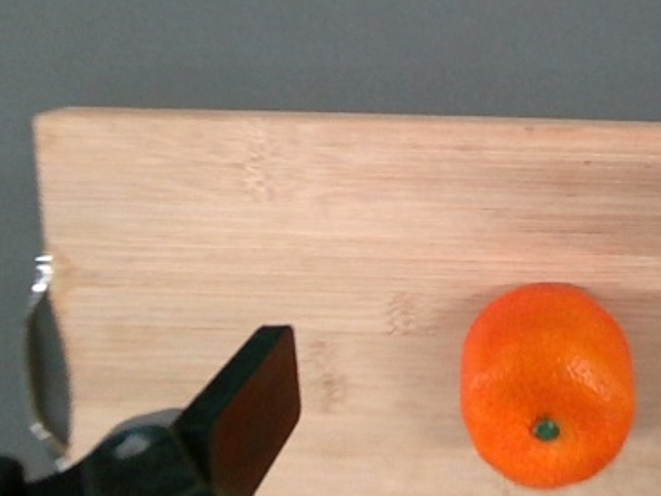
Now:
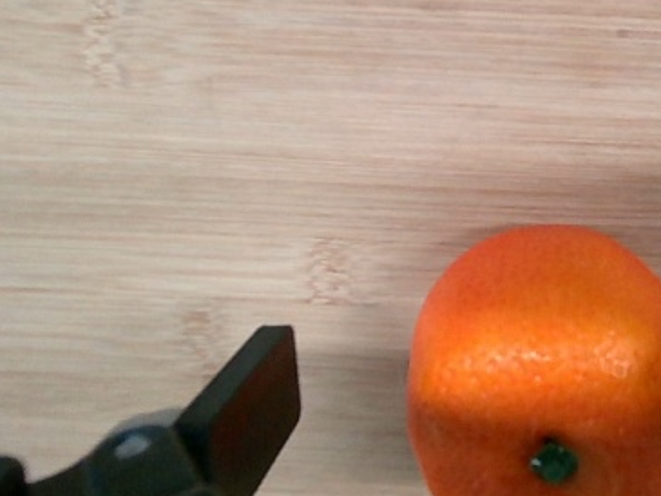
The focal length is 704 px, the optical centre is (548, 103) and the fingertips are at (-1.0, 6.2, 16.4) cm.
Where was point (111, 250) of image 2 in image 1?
[263, 303]
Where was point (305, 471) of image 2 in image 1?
[388, 441]
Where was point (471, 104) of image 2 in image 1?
[492, 208]
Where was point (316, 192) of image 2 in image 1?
[394, 265]
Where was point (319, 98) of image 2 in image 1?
[395, 206]
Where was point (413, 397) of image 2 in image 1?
[462, 394]
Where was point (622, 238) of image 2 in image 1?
[590, 289]
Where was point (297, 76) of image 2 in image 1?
[381, 193]
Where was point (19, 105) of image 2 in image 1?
[204, 214]
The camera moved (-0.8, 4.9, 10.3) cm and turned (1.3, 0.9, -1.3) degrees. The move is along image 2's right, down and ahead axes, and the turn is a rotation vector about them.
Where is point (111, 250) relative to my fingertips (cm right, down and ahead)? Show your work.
Match in image 1: (263, 303)
Lens distortion: small
With the camera's turn undone = (263, 303) rotated by (-1.3, -0.9, 1.3) degrees = (243, 315)
Parallax in x = 243 - 111 = 132 px
Pixels from centre = 243 - 548 = -305 px
Depth = (focal length × move right - pixels from centre × move ahead) / parallax = (704 × (-0.8) - (-305) × 10.3) / 132 = (-563.2 - (-3141.5)) / 132 = 2578.3 / 132 = 19.5 cm
Right of the camera ≈ -12.3 cm
Down from the camera ≈ 4.1 cm
From the fingertips = (right, down, depth) - fingertips = (-12.3, 4.1, 19.5) - (-1.0, 6.2, 16.4) = (-11.3, -2.1, 3.1) cm
Is that point where the fingertips would close? no
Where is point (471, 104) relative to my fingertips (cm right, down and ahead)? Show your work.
Match in image 1: (492, 208)
Lens distortion: small
With the camera's turn undone = (492, 208) rotated by (-1.3, -0.9, 1.3) degrees = (478, 223)
Parallax in y = 223 - 104 = 119 px
Pixels from centre = 223 - 103 = 120 px
Depth = (focal length × move down - pixels from centre × move ahead) / parallax = (704 × 4.9 - 120 × 10.3) / 119 = (3449.6 - 1236) / 119 = 2213.6 / 119 = 18.6 cm
Right of the camera = (x - centre x) × depth / focal length = (471 - 548) × 18.6 / 704 = -2.0 cm
Down from the camera = (y - centre y) × depth / focal length = (104 - 103) × 18.6 / 704 = 0.0 cm
From the fingertips = (right, down, depth) - fingertips = (-2.0, 0.0, 18.6) - (-1.0, 6.2, 16.4) = (-1.0, -6.2, 2.2) cm
Is that point where the fingertips would close? no
